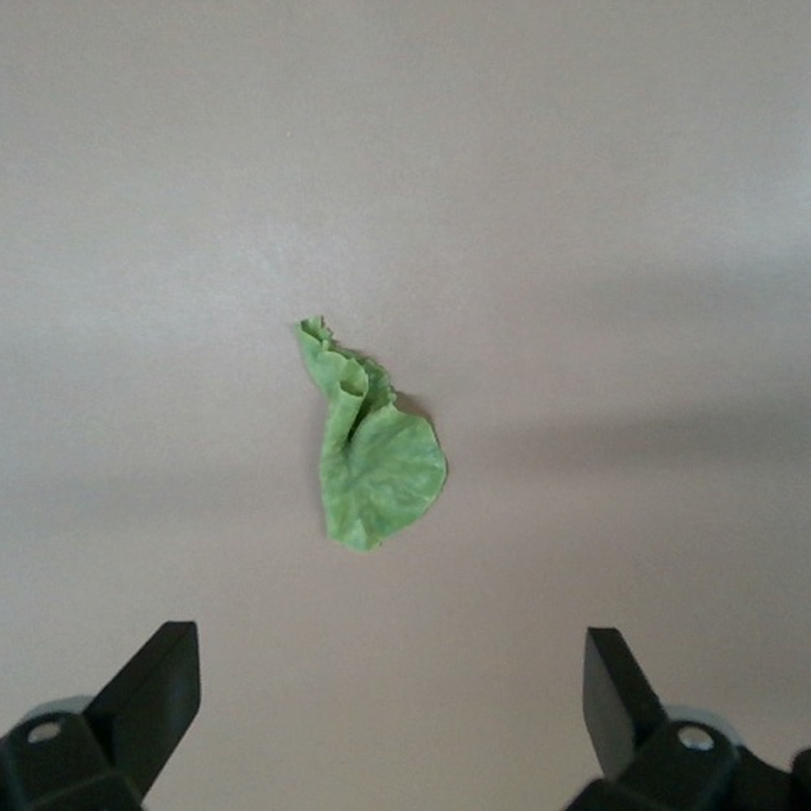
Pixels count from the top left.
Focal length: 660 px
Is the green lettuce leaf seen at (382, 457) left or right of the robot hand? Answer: left
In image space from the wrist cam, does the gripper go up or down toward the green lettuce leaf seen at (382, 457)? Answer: up
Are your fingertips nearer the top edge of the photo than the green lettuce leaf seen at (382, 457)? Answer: no
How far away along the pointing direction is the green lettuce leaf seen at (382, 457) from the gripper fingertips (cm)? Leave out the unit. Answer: 25.1
